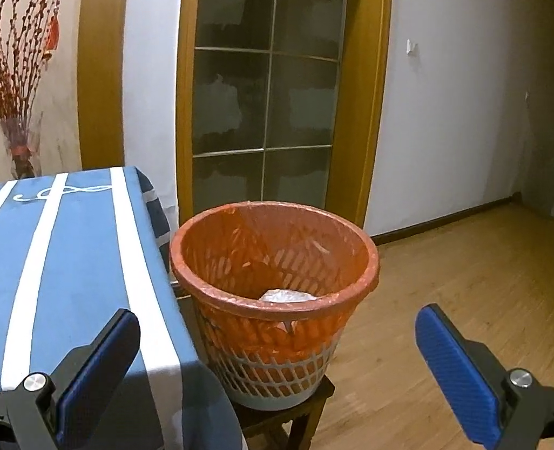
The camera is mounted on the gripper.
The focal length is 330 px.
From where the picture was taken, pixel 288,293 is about 496 mm away.
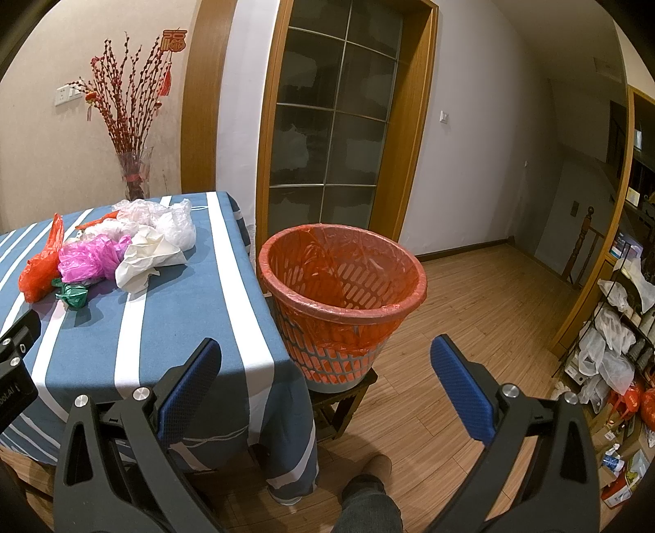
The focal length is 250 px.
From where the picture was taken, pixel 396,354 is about 1216 mm away.
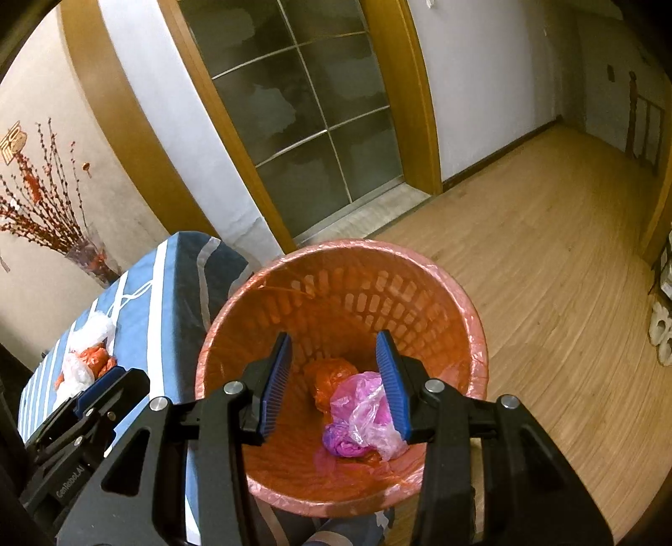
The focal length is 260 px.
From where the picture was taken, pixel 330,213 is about 1570 mm away.
